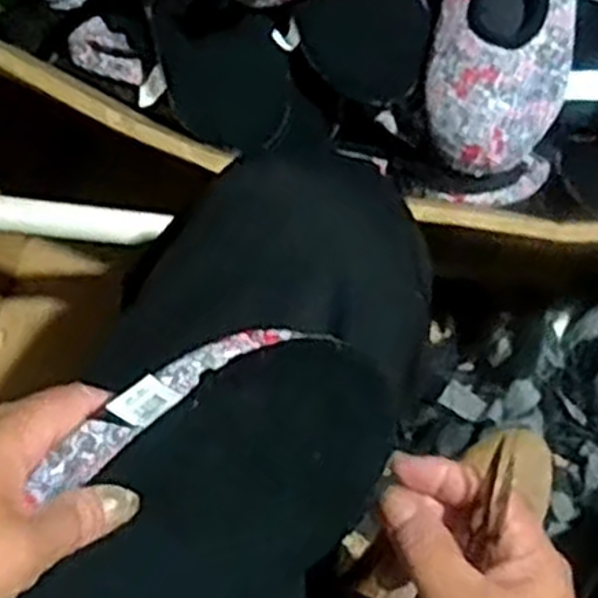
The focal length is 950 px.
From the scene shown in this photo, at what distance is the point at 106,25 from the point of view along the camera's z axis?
2.508ft

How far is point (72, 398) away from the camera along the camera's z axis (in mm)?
386

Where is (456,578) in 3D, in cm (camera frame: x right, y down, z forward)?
(6.2, 10.8, 37.6)

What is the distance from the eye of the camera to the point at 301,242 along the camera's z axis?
42.4 cm

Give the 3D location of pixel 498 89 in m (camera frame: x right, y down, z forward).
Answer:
(0.138, -0.144, 0.639)

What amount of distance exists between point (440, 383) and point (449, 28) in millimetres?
312

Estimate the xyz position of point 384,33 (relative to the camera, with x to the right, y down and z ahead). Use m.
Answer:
(0.064, -0.197, 0.694)

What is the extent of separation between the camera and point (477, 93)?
0.64 m

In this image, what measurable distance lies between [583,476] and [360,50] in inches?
15.42

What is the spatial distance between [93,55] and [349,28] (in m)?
0.21

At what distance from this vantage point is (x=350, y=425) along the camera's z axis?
1.336ft

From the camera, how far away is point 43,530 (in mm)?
355

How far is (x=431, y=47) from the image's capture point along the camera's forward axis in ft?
2.20

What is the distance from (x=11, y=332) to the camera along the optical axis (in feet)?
2.89

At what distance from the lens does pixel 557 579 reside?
38.4 cm

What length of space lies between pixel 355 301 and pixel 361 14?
12.92 inches
